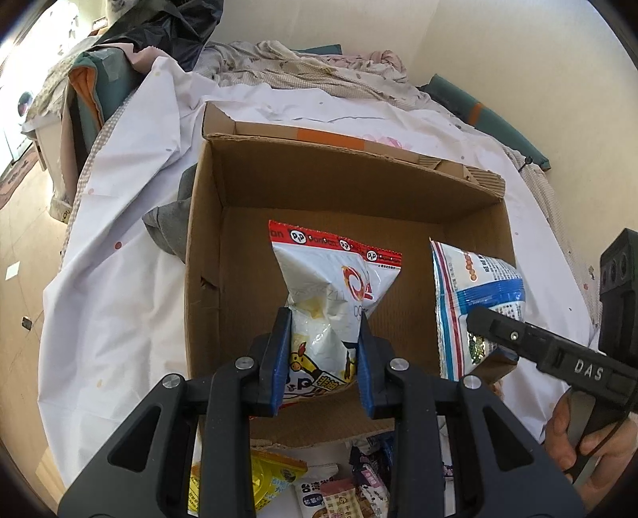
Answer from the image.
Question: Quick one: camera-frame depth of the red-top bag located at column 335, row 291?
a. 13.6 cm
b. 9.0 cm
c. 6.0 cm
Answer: b

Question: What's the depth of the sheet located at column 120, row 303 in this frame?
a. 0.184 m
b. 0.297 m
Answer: a

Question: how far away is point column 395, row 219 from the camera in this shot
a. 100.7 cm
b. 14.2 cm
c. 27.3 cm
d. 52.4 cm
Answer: c

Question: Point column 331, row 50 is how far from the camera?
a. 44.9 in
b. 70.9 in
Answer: a

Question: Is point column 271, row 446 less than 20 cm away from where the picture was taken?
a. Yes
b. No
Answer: a

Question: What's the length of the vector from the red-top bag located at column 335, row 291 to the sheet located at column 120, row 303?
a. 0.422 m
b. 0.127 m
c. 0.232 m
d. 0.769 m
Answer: c

